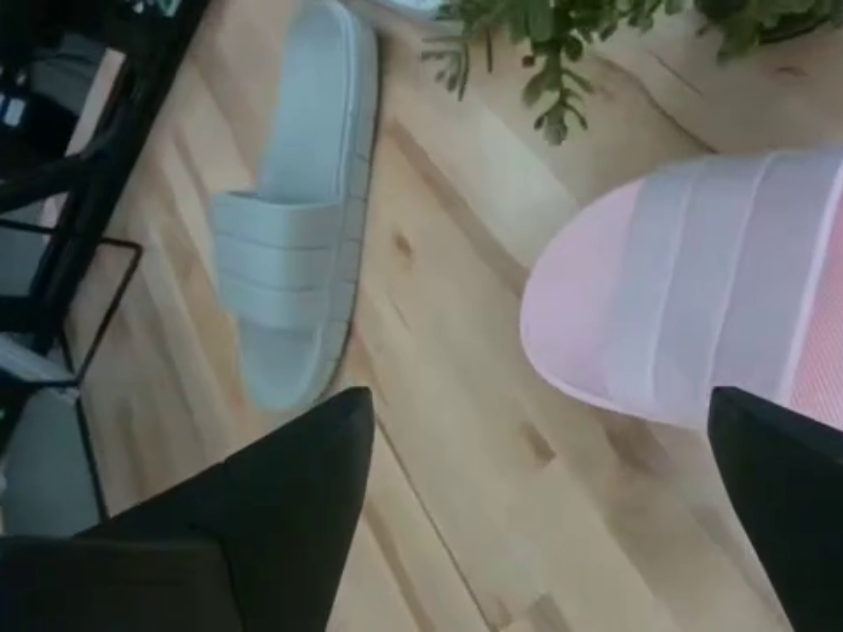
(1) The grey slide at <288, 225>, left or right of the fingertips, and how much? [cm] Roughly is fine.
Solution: 13 cm left or so.
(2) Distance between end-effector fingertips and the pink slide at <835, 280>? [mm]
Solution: approx 132 mm
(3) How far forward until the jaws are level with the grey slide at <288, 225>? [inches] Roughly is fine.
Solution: Still 9 in.
